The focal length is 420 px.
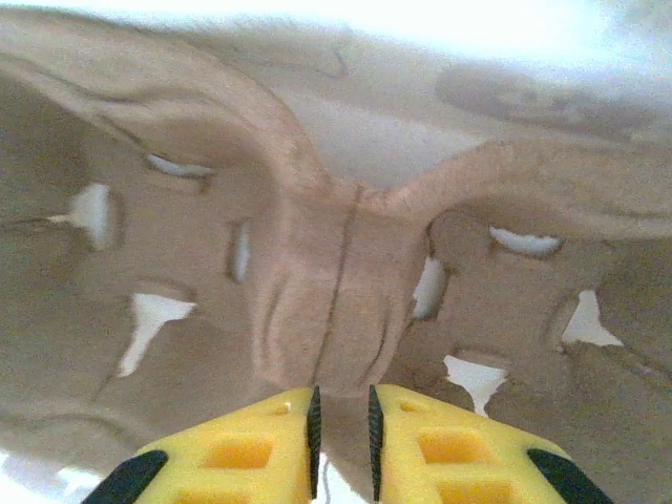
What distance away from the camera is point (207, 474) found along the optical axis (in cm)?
5.8

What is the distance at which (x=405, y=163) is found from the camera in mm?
132

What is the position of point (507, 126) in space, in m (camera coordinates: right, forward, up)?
(0.053, 0.127, 0.040)

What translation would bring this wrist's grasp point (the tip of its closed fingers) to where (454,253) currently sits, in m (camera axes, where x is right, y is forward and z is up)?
(0.035, 0.036, 0.035)

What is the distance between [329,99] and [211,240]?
59mm

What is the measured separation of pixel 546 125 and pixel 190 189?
4.42 inches

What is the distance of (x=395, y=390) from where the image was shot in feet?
0.281

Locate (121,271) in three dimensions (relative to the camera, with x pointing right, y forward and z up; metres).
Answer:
(-0.073, 0.140, -0.005)

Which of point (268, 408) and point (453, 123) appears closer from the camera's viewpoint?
point (268, 408)

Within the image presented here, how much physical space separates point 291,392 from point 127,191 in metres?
0.089

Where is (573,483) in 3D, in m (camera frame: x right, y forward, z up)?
(0.032, 0.054, -0.030)

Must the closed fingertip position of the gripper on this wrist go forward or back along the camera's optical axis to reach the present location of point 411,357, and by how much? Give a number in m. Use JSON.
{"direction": "forward", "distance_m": 0.046}

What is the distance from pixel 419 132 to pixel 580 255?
63 millimetres

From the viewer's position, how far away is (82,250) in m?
0.138

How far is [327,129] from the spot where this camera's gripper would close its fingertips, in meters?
0.083

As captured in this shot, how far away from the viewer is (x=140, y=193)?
0.435 ft

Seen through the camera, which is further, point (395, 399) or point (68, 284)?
point (68, 284)

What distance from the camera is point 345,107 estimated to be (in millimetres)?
128

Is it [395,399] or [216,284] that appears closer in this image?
[395,399]

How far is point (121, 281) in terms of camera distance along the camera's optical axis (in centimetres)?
14.0

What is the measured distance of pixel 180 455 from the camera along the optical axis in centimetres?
6.3

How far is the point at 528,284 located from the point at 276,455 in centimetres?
10.1

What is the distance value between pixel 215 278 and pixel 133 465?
84 millimetres

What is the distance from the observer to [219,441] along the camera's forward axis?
0.069m

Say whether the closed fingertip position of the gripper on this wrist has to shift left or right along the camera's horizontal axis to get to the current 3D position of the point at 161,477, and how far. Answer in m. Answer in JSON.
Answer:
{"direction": "left", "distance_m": 0.026}
